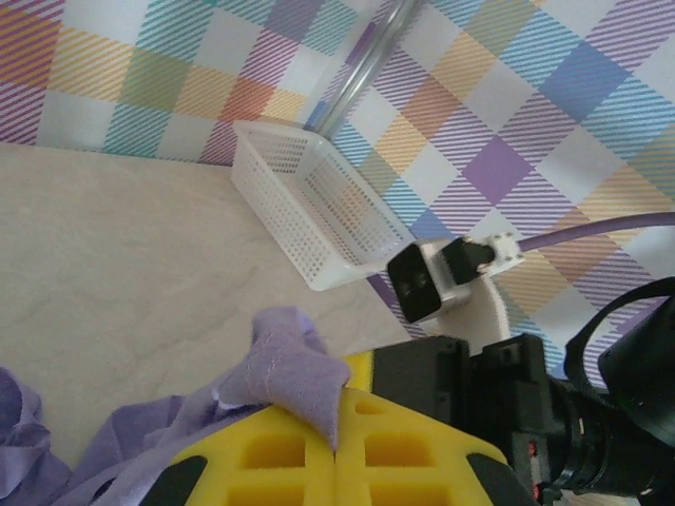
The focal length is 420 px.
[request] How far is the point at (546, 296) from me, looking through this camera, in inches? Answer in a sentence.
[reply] The depth is 26.7 inches.
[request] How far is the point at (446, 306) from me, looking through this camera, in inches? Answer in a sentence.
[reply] The depth is 8.7 inches.
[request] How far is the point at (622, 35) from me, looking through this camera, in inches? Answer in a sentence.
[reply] The depth is 22.9 inches.
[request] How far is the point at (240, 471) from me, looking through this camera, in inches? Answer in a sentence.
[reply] The depth is 2.4 inches.
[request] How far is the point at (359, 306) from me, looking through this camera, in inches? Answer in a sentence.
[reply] The depth is 28.6 inches.
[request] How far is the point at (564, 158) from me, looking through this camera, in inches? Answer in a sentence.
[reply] The depth is 25.3 inches.
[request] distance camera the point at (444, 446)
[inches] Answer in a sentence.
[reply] It's roughly 2.6 inches from the lens.
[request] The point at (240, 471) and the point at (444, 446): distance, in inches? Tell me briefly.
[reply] Around 1.2 inches, point to point.
